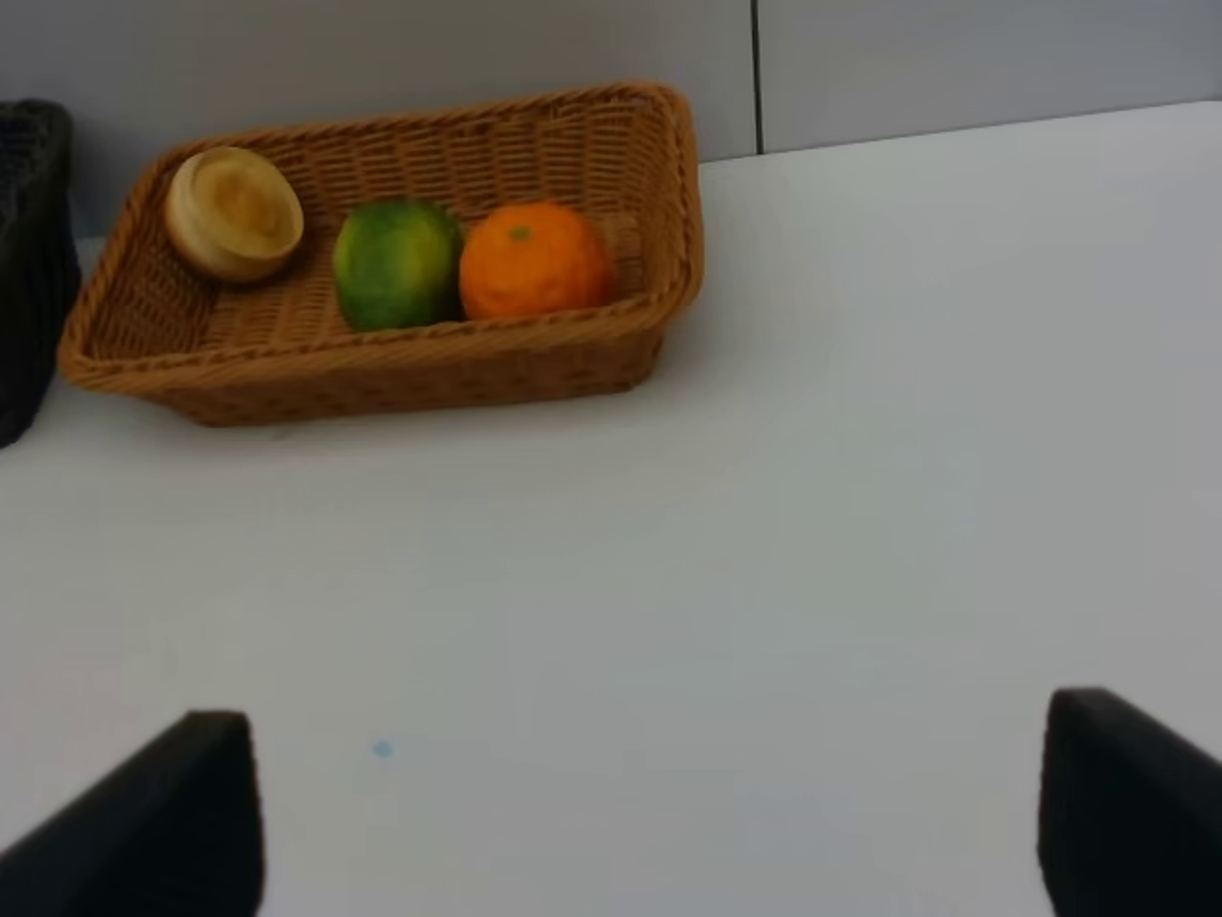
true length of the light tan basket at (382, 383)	0.302 meters
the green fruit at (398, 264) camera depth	0.539 meters
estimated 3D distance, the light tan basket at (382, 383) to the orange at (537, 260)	0.092 meters
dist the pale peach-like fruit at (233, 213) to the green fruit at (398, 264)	0.123 meters
